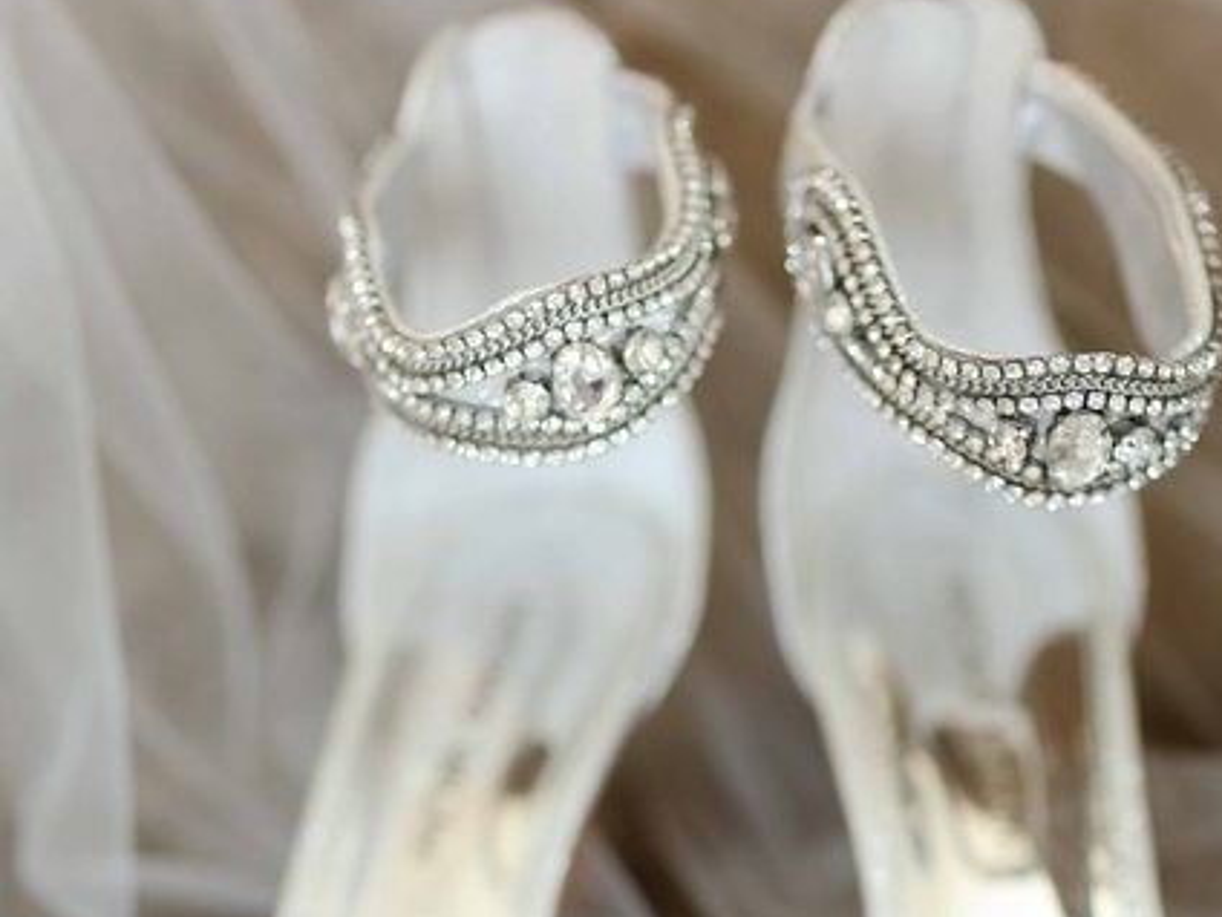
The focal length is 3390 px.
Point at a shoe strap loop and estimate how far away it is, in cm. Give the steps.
Position in the image: (549, 330)
Edge pixels: (361, 373), (730, 240)
Apparent size = √((730 − 361)² + (373 − 240)²) = 392 px
Real size ≈ 5.9 cm
Depth = focal length × real size ÷ apparent size = 3390 × 5.9 ÷ 392 = 51.0 cm
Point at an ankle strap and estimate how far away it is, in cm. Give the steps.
Position in the image: (1033, 396)
Edge pixels: (791, 252), (1217, 361)
Apparent size = √((1217 − 791)² + (361 − 252)²) = 440 px
Real size ≈ 6.5 cm
Depth = focal length × real size ÷ apparent size = 3390 × 6.5 ÷ 440 = 50.1 cm
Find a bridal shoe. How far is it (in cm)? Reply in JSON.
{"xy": [984, 849], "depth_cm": 56.1}
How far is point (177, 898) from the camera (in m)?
0.618
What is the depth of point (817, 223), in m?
0.517
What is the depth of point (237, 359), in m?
0.612
